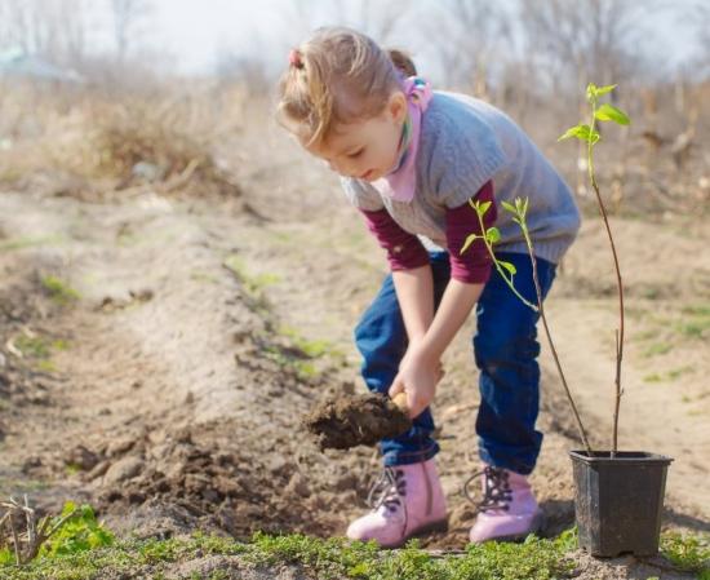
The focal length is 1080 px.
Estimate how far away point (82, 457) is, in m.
4.031
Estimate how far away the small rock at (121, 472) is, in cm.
368.2
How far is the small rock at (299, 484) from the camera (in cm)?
370.3
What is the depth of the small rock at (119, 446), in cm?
409.0
